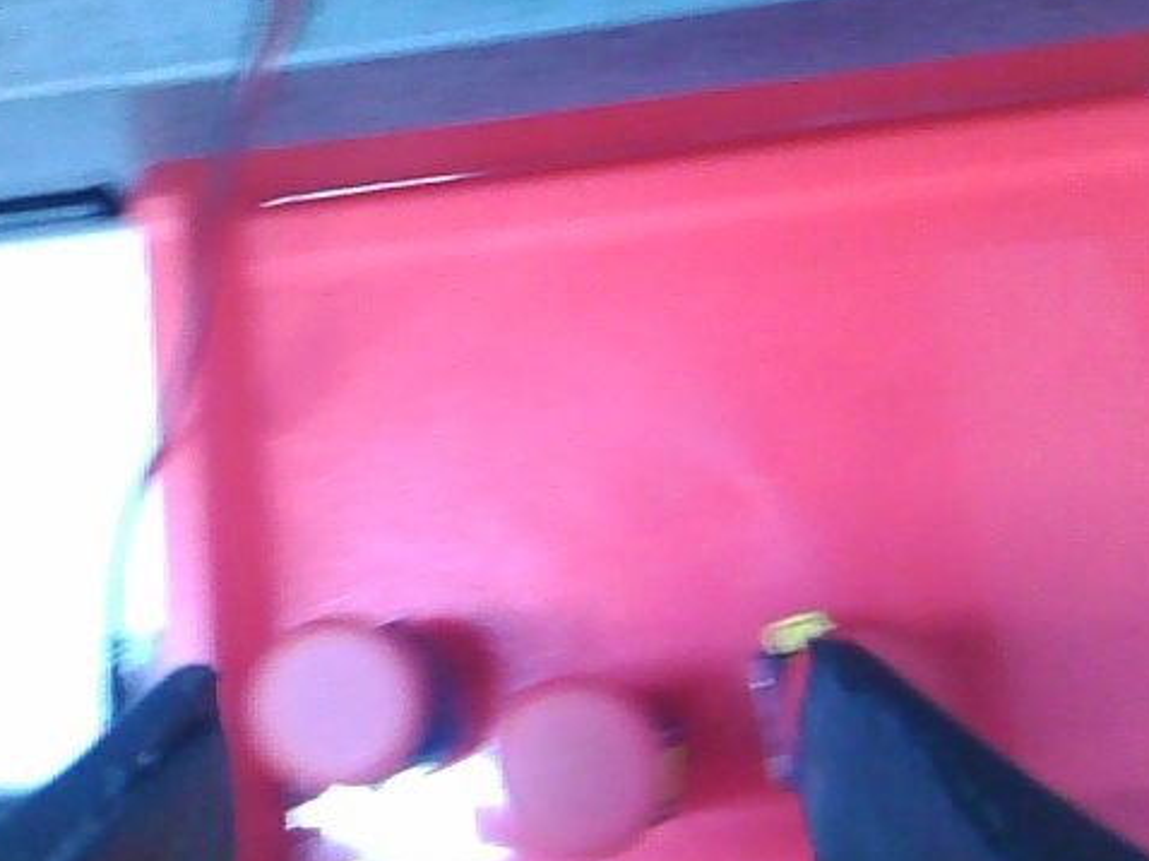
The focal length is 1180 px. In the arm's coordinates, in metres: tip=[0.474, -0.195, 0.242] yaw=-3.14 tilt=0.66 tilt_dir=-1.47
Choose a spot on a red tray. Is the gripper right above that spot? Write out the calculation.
Red tray: pixel (645, 388)
Spot straight below the gripper: (580, 763)
Offset right in the image ≈ 0.020 m
Offset up in the image ≈ 0.105 m
Image right, in the arm's axes = (cos(yaw), sin(yaw)) = (cos(-3.14), sin(-3.14)) = (-1.000, -0.002)
Image up, in the arm's axes = (-sin(yaw), cos(yaw)) = (0.002, -1.000)
Move = offset right * image right + offset up * image up = 0.020 * (-1.000, -0.002) + 0.105 * (0.002, -1.000) = (-0.020, -0.105) m
New position = tip + move = (0.474, -0.195) + (-0.020, -0.105) = (0.454, -0.300) m
Length of the move = sqrt((-0.020)^2 + (-0.105)^2) = 0.107 m
Lined up (within 0.02 m)? 0.107 >= 0.02, so no
